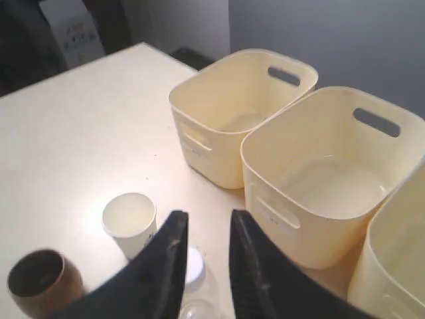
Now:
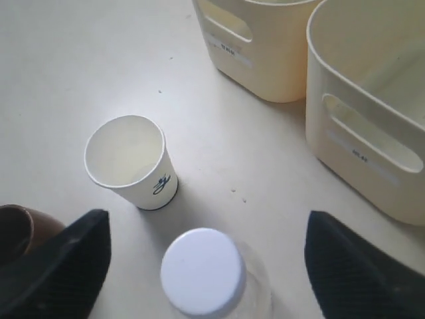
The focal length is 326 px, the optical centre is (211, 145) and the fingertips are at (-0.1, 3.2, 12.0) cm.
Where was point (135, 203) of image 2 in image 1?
[126, 253]
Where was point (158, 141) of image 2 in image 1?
[151, 210]
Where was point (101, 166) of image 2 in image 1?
[112, 223]
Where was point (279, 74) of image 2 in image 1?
[228, 170]
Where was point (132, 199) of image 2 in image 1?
[126, 250]
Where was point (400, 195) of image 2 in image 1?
[296, 245]
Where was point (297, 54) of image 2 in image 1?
[238, 160]
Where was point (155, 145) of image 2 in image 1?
[148, 213]
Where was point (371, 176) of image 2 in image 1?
[281, 235]
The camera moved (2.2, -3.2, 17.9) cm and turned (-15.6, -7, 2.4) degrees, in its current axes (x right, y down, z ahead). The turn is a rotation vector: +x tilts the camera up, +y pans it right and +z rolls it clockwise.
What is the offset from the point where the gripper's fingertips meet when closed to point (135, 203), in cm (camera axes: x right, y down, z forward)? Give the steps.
Match in image 1: (126, 253)
Lens distortion: small
Corrected for the turn = (126, 253) rotated by (15.6, 7, -2.4) degrees = (173, 162)
Disparity in y = 162 - 203 = -41 px
Pixels from centre = 162 - 145 = 17 px
Depth = (focal length * move down - pixels from centre * move ahead) / disparity = (326 * (-3.2) - 17 * 17.9) / (-41) = (-1043.2 - 304.3) / (-41) = -1347.5 / (-41) = 32.9 cm
Right of the camera = (x - centre x) * depth / focal length = (135 - 211) * 32.9 / 326 = -7.7 cm
Down from the camera = (y - centre y) * depth / focal length = (203 - 145) * 32.9 / 326 = 5.9 cm
From the fingertips = (right, down, depth) - fingertips = (-7.7, 5.9, 32.9) - (-0.1, 3.2, 12.0) = (-7.6, 2.7, 20.9) cm
Between the fingers? no
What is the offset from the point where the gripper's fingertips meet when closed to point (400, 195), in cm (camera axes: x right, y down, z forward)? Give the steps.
Match in image 1: (296, 245)
Lens distortion: small
Corrected for the turn = (296, 245) rotated by (15.6, 7, -2.4) degrees = (338, 151)
Disparity in x = 338 - 400 = -62 px
Pixels from centre = 338 - 211 = 127 px
Depth = (focal length * move right - pixels from centre * move ahead) / disparity = (326 * 2.2 - 127 * 17.9) / (-62) = (717.2 - 2273.3) / (-62) = -1556.1 / (-62) = 25.1 cm
Right of the camera ~ 14.4 cm
Down from the camera ~ 3.7 cm
From the fingertips = (right, down, depth) - fingertips = (14.4, 3.7, 25.1) - (-0.1, 3.2, 12.0) = (14.5, 0.5, 13.1) cm
Between the fingers? no
